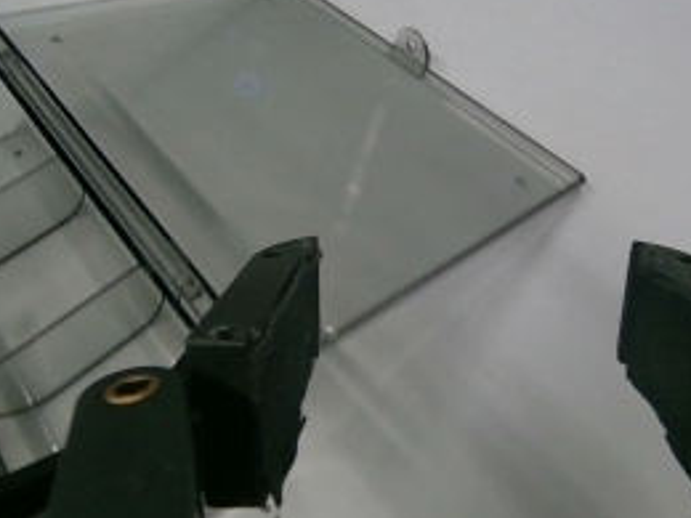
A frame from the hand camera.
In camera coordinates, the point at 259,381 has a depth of 7.0 centimetres.
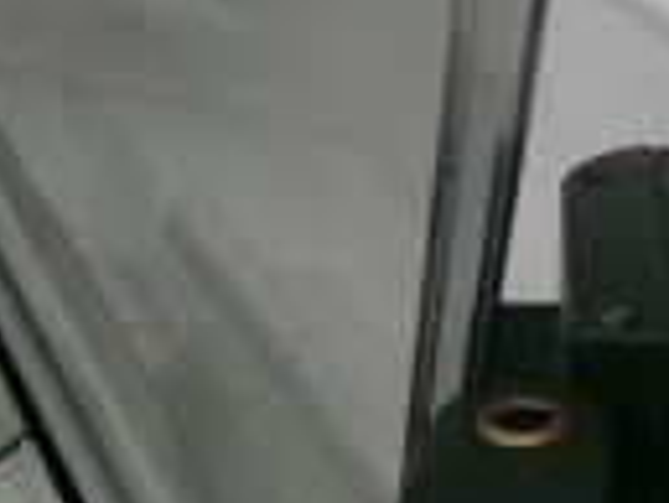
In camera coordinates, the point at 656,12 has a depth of 23.1 centimetres.
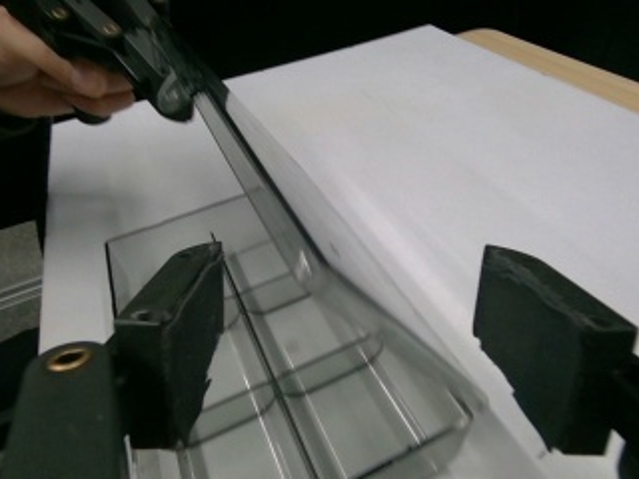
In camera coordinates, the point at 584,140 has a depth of 36.7 centimetres.
